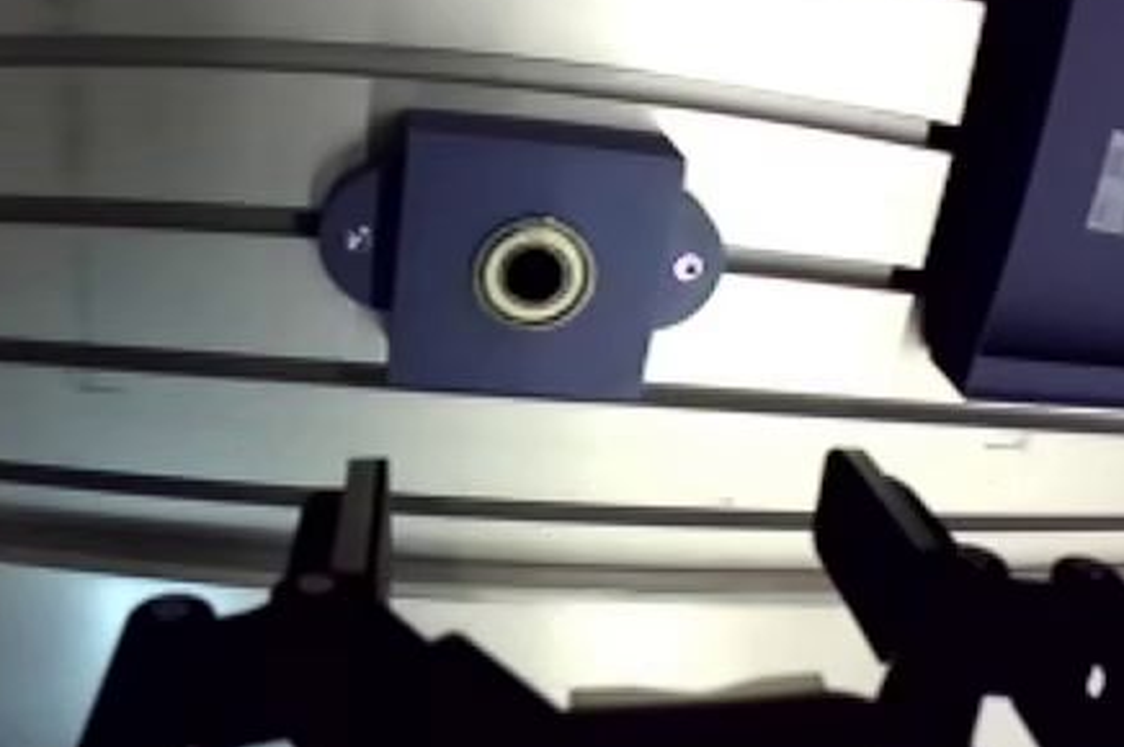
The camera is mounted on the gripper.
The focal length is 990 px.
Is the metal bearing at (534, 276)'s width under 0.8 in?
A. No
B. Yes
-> A
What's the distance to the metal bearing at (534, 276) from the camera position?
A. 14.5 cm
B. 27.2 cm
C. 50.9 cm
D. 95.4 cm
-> B
